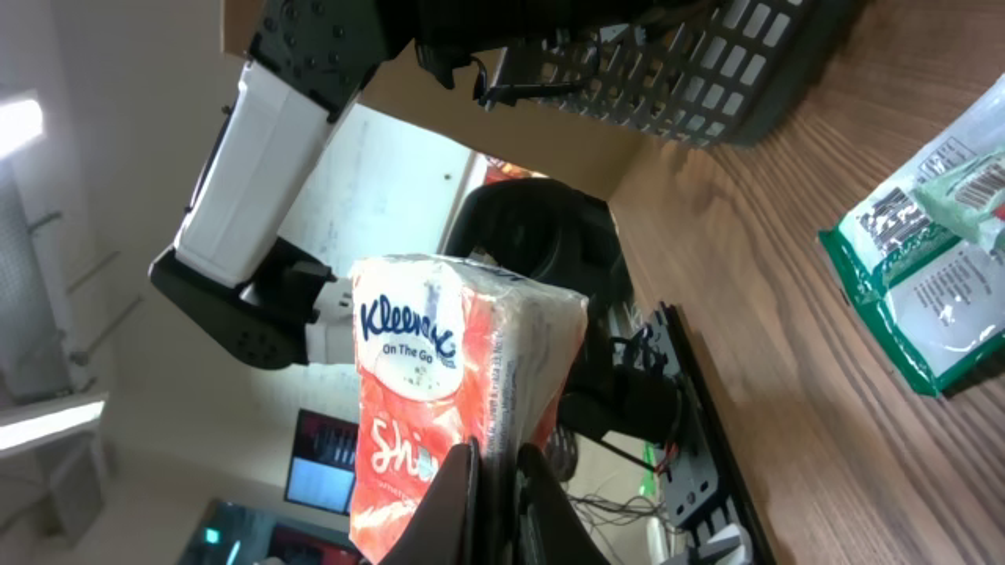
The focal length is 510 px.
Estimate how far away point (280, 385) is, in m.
3.398
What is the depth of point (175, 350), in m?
3.285
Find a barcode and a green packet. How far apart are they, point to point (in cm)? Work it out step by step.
Barcode: pixel (895, 220), depth ≈ 31.5 cm
Green packet: pixel (919, 277), depth ≈ 29.5 cm
Difference in the image plane ≈ 3.6 cm
Depth difference = 31.5 - 29.5 = 2.0 cm
Straight-line distance = √(difference in the image plane² + depth difference²) = √(3.6² + 2.0²) = 4.1 cm
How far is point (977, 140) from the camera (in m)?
0.279
